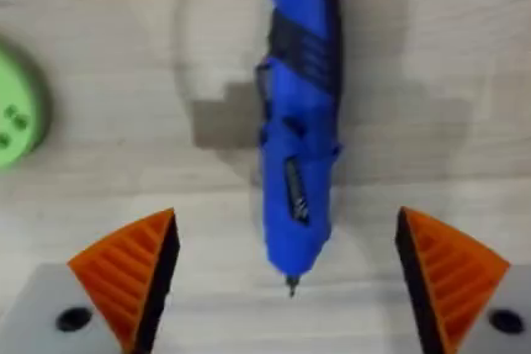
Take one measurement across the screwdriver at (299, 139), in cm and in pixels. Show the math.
Real size ~ 5.0 cm
Endpoints: (260, 139), (338, 139)
Apparent size = 338 - 260 = 78 px
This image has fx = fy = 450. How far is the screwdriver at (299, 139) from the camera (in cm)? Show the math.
Distance = focal length * real size / apparent size = 450 * 5.0 / 78 = 28.8 cm
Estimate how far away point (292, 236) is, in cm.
30.7
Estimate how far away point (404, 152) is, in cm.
32.9
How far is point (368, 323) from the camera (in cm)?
39.7
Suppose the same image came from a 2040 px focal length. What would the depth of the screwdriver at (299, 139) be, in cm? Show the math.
Distance = focal length * real size / apparent size = 2040 * 5.0 / 78 = 130.8 cm
